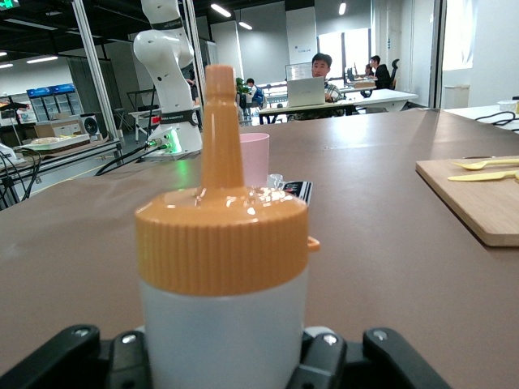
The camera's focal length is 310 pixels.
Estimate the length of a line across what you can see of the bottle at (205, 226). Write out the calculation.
True span: about 4.9 cm
Edge pixels: (135, 226), (307, 226)
Span in the image = 307 - 135 = 172 px
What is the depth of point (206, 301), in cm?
8.0
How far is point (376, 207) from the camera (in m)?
0.48
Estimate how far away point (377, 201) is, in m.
0.51
